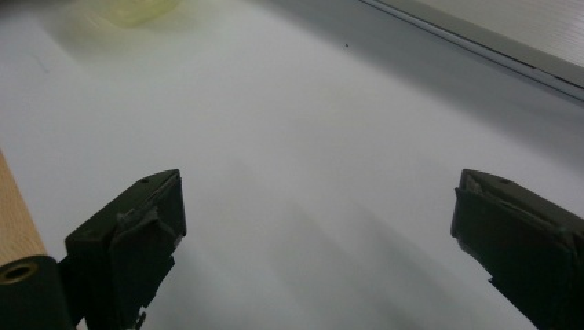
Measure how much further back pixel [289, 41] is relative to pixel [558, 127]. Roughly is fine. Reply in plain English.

By about 51 mm.

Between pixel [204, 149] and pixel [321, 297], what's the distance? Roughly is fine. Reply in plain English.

Around 96 mm, point to point.

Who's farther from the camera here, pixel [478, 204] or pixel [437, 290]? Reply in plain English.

I'd go with pixel [437, 290].

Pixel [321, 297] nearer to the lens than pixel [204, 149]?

Yes

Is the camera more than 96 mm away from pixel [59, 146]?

Yes

